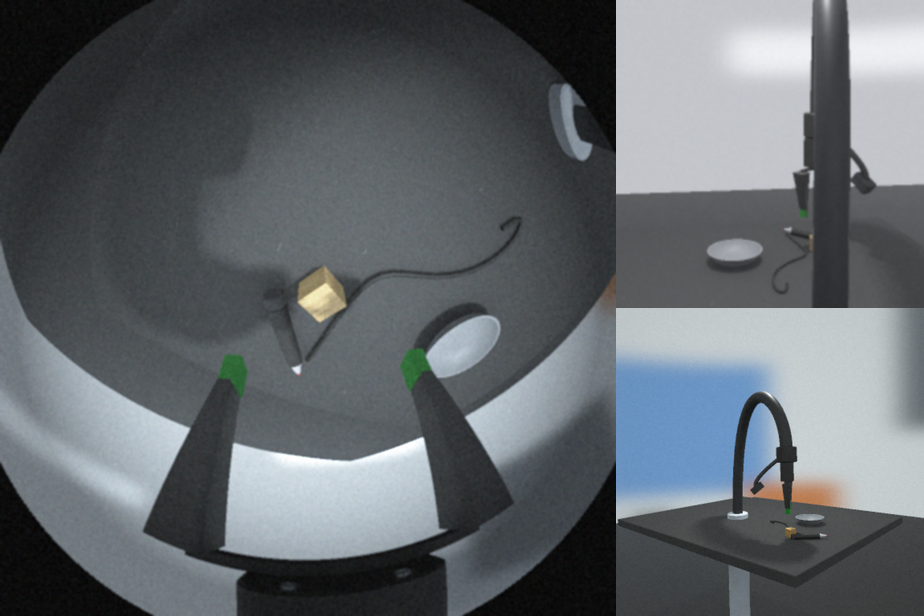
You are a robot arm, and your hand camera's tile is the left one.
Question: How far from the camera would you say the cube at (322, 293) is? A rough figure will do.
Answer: 16 centimetres.

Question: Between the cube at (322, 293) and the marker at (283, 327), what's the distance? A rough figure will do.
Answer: 5 centimetres.

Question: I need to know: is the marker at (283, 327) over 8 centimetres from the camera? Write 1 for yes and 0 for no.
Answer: 1

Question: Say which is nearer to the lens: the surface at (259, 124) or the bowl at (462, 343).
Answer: The surface at (259, 124).

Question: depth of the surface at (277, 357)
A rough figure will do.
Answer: 25 centimetres.

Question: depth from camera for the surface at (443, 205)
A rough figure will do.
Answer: 13 centimetres.

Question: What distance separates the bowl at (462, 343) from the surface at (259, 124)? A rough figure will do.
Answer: 32 centimetres.

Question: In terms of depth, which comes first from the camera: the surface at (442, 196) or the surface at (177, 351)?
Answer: The surface at (442, 196).

